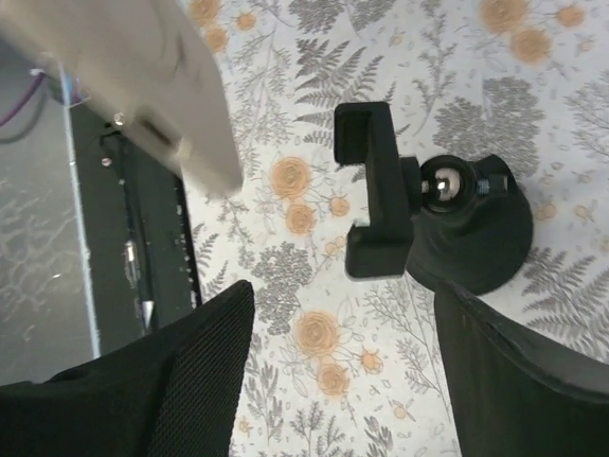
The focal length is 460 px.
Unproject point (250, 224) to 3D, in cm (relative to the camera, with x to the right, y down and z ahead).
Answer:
(-5.1, -0.4, 44.9)

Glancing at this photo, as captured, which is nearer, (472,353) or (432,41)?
(472,353)

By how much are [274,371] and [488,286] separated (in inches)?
8.07

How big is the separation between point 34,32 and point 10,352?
0.542 metres

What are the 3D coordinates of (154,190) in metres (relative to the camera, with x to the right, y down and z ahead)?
(-0.155, -0.039, 0.492)

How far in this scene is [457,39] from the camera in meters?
0.395

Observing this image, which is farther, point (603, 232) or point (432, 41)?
point (432, 41)

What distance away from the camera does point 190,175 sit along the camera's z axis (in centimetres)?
16.1

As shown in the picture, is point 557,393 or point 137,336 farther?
point 137,336

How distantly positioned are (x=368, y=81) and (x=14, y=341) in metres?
0.477

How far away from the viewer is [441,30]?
1.316 feet

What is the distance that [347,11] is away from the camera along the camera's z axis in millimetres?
437

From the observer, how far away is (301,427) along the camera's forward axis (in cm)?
40.7

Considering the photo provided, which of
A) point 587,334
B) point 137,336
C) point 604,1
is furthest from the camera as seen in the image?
point 137,336

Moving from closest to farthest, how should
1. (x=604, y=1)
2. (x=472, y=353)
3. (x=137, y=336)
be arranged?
(x=472, y=353) → (x=604, y=1) → (x=137, y=336)

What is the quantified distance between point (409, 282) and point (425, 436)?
0.417ft

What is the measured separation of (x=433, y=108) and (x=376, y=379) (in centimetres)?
24.0

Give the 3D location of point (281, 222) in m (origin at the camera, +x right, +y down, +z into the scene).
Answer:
(-0.021, -0.006, 0.437)

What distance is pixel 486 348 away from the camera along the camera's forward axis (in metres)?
0.087

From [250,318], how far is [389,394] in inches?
11.25

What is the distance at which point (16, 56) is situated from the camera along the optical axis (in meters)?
0.591

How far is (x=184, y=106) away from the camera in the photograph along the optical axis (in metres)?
0.153

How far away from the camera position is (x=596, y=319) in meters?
0.330
